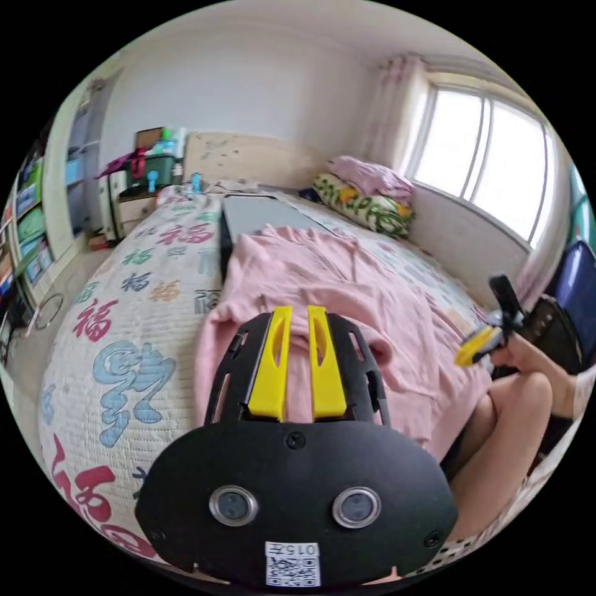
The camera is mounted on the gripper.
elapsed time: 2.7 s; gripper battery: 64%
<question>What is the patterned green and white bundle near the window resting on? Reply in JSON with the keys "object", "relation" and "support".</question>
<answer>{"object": "patterned green and white bundle", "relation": "on", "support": "bed"}</answer>
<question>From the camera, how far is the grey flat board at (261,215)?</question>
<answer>Around 0.839 m</answer>
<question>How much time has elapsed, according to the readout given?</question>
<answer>The elapsed time is 2.7 s.</answer>
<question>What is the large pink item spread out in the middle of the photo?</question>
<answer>It is a pink piece of clothing or cloth.</answer>
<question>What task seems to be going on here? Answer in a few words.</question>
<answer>Folding or laying out laundry</answer>
